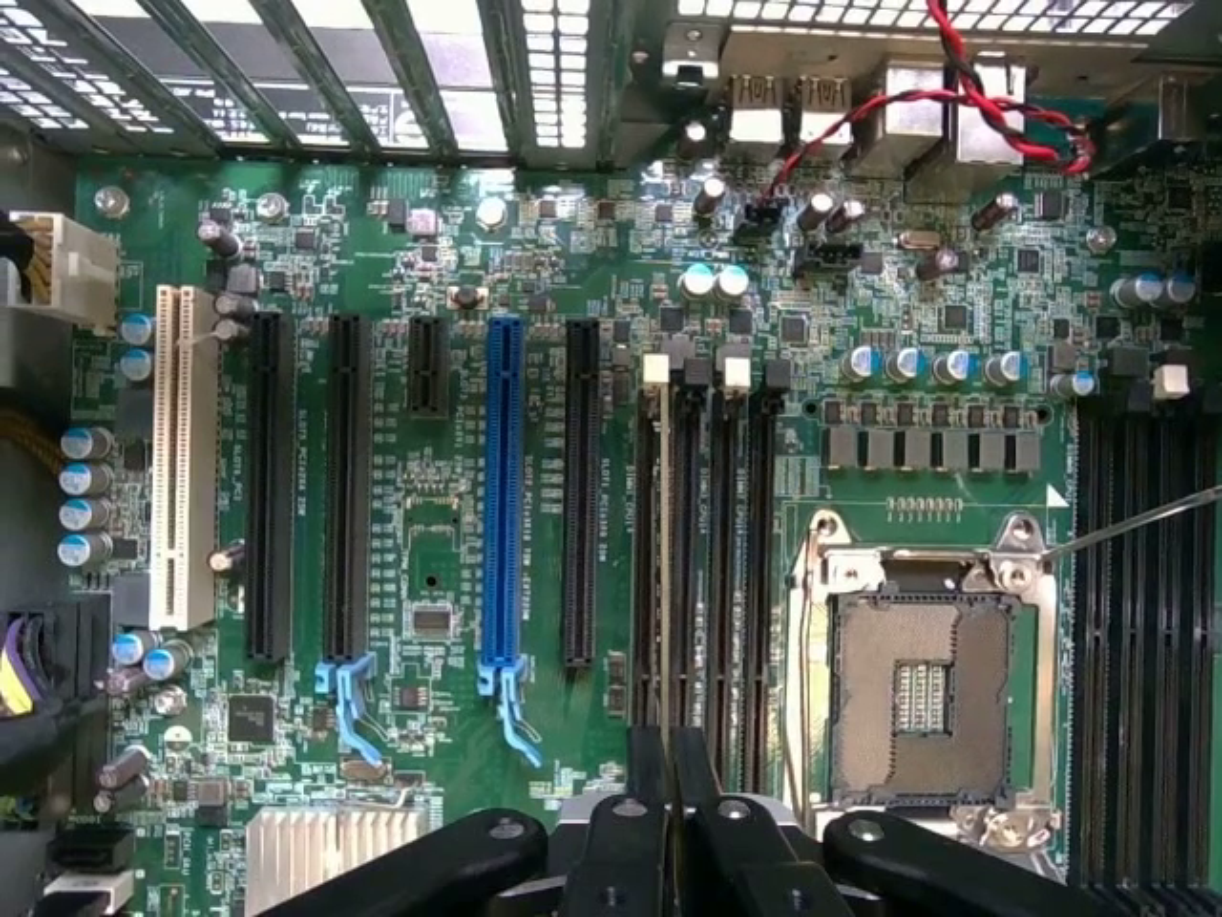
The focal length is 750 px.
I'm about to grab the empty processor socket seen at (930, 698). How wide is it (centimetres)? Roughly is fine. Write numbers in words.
five centimetres

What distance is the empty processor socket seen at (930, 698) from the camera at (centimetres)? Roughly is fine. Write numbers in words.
twenty-one centimetres

